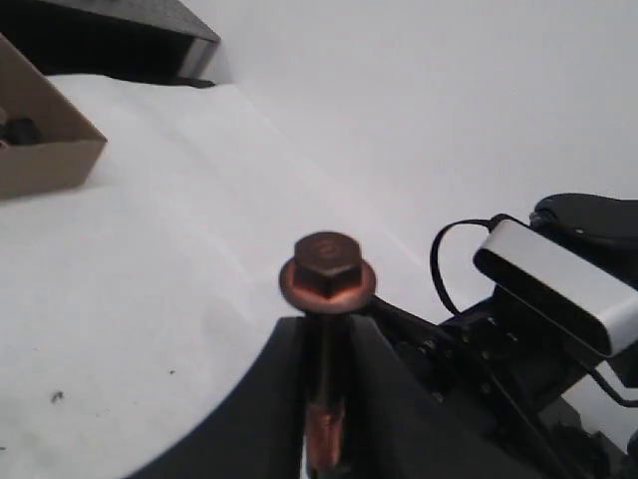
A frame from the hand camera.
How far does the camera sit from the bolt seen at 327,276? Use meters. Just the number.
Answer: 0.091
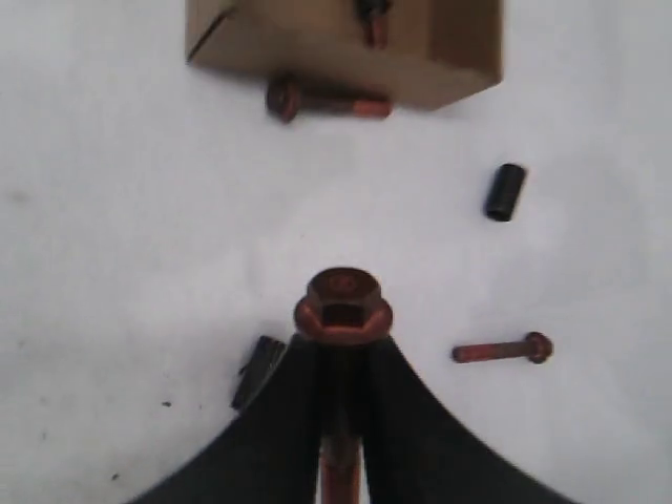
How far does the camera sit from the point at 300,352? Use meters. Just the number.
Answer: 0.103
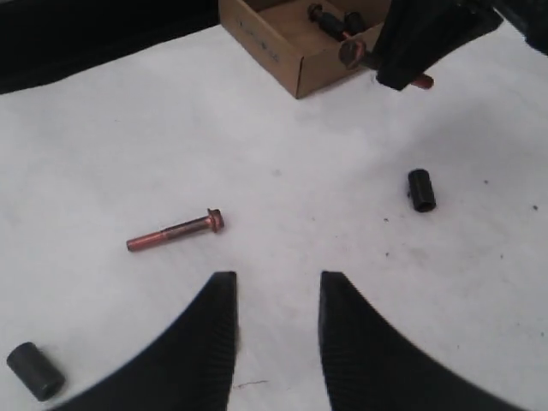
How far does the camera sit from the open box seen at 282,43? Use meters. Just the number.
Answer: 0.407
